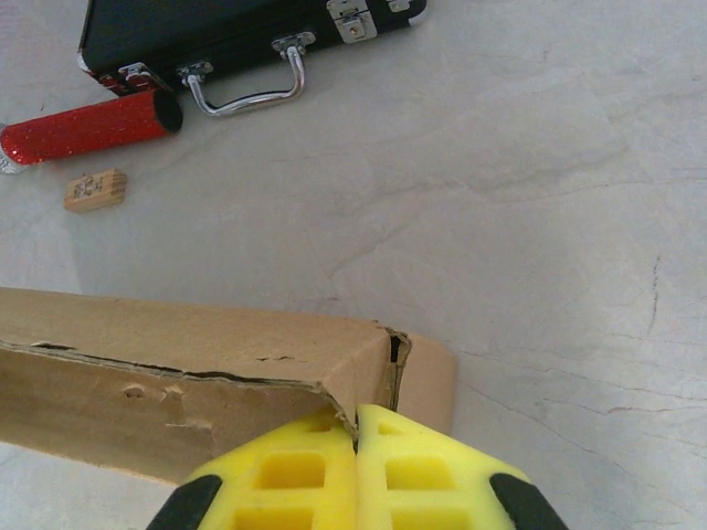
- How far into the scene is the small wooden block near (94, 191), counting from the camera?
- Close to 39.4 centimetres.
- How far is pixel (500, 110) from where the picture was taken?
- I'd say 29.0 centimetres.
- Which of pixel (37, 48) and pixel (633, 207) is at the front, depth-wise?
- Pixel (633, 207) is nearer the lens.
